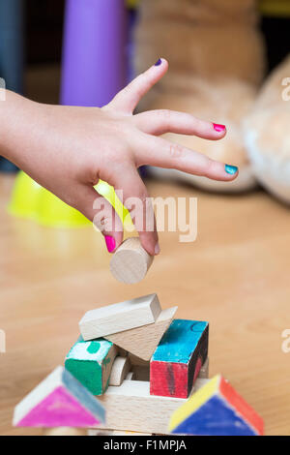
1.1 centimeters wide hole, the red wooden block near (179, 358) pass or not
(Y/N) N.
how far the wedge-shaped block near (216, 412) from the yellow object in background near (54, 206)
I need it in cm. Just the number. 50.8
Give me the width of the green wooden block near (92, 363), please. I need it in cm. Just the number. 2.5
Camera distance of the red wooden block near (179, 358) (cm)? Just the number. 53.2
